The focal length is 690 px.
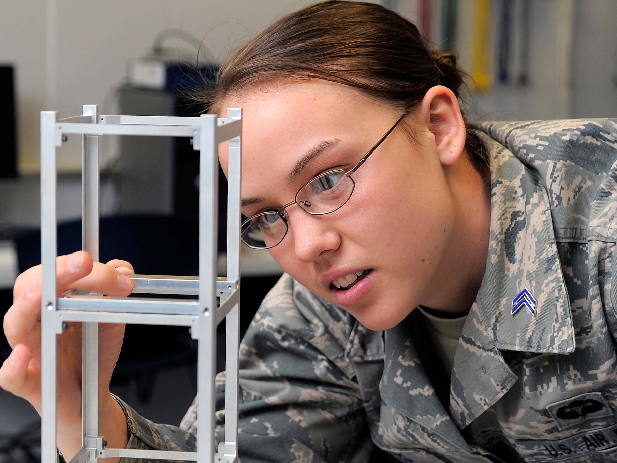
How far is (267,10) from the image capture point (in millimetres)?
3195

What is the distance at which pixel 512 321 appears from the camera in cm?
96

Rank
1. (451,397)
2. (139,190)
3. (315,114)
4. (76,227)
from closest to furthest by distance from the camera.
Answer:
(315,114) < (451,397) < (76,227) < (139,190)

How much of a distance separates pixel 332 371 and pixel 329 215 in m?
0.38

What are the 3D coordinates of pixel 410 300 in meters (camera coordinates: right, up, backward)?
(0.13, -0.09, -0.91)

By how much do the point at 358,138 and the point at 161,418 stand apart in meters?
2.15

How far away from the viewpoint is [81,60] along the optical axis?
2.94 meters

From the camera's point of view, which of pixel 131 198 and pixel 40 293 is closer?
pixel 40 293

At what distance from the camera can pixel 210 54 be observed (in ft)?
9.86

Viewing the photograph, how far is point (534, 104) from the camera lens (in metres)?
3.56

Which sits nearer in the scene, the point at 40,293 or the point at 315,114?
the point at 40,293

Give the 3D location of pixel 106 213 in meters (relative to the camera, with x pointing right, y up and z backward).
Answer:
(-0.89, 0.08, -3.03)

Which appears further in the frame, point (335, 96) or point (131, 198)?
point (131, 198)

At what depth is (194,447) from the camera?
3.30 feet

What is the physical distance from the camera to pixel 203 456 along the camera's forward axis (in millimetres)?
643

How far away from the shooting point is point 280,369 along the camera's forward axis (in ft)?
3.69

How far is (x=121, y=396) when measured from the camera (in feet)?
9.45

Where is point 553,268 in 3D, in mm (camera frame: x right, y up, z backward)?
(330, -50, -935)

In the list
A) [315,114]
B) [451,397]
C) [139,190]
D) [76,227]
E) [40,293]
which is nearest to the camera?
[40,293]

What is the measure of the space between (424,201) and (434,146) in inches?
3.9

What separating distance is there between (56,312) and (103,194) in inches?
97.7

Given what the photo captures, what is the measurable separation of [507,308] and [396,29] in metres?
0.43

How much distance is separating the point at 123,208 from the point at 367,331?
6.44 ft
